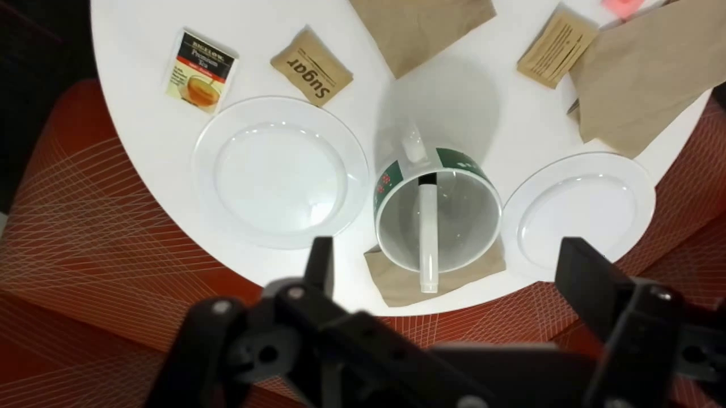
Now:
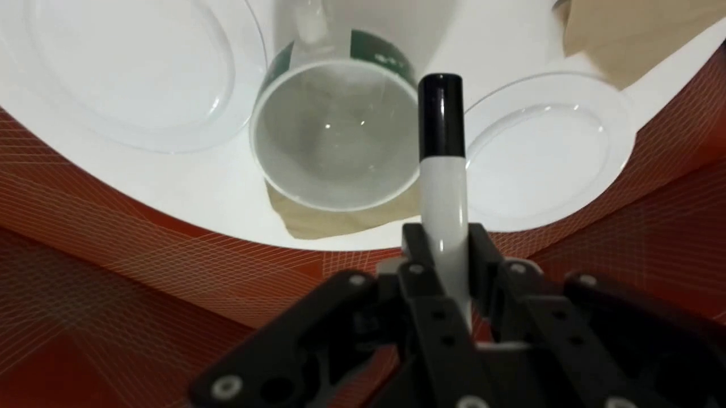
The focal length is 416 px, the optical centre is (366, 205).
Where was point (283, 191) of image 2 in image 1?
[399, 264]
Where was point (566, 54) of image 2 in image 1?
[584, 141]
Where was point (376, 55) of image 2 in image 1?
[458, 163]
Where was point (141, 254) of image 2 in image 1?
hidden
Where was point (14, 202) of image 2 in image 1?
[133, 311]
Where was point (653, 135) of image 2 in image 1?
[677, 184]
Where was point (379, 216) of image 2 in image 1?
[457, 280]
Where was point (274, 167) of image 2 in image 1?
[391, 247]
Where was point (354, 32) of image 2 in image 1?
[438, 149]
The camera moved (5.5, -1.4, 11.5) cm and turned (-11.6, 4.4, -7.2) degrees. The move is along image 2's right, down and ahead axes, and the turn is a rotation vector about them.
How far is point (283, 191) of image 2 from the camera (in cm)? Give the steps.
Same point in image 1: (399, 264)
Lens distortion: small
With the camera's turn undone = (399, 264) rotated by (11.6, -4.4, 7.2) degrees = (365, 181)
Parallax in x = 365 - 283 = 82 px
Pixels from centre = 365 - 366 = -1 px
Depth = (focal length × move right - pixels from centre × move ahead) / parallax = (416 × 5.5 - (-1) × 11.5) / 82 = (2288 - (-11.5)) / 82 = 2299.5 / 82 = 28.0 cm
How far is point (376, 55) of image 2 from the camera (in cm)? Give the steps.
Same point in image 1: (458, 163)
Lens distortion: small
With the camera's turn undone = (458, 163) rotated by (11.6, -4.4, 7.2) degrees = (438, 87)
Parallax in x = 438 - 376 = 62 px
Pixels from centre = 438 - 366 = 72 px
Depth = (focal length × move right - pixels from centre × move ahead) / parallax = (416 × 5.5 - 72 × 11.5) / 62 = (2288 - 828) / 62 = 1460 / 62 = 23.5 cm
